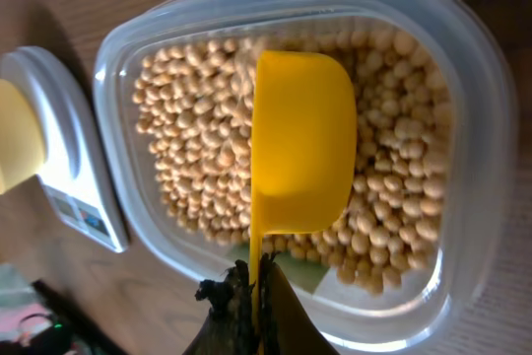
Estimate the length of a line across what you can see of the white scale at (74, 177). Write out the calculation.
Actual size ≈ 22.4 cm
Edges: (26, 46), (106, 247)
Size in the image = √((106 − 26)² + (247 − 46)²) = 216 px
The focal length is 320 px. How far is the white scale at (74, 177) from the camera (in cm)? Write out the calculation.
Depth = focal length × actual size / size in the image = 320 × 22.4 / 216 = 33.2 cm
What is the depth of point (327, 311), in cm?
11.7
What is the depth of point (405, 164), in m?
0.11
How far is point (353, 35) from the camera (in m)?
0.10
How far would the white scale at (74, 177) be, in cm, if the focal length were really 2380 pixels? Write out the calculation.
Depth = focal length × actual size / size in the image = 2380 × 22.4 / 216 = 246.8 cm
